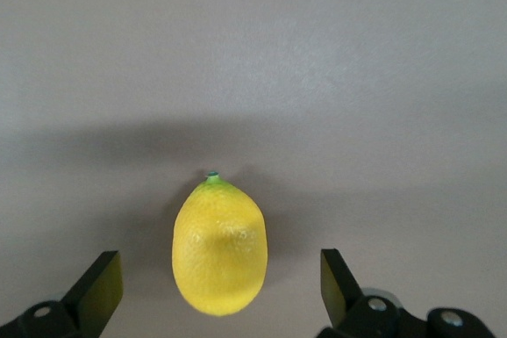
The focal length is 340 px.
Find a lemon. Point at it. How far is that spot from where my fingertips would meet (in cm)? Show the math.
Where the fingertips would meet: at (221, 255), depth ≈ 16.4 cm
Lemon: at (220, 247), depth ≈ 19.7 cm
Ahead = object depth - fingertip depth = 19.7 - 16.4 = 3.3 cm
Right of the fingertips ≈ -0.3 cm
Down from the fingertips ≈ 0.8 cm
Distance = √(ahead² + right² + down²) = √(3.3² + (-0.3)² + 0.8²) = 3.4 cm
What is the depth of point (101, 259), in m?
0.139
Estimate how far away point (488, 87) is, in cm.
24.4
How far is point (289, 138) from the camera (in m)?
0.244
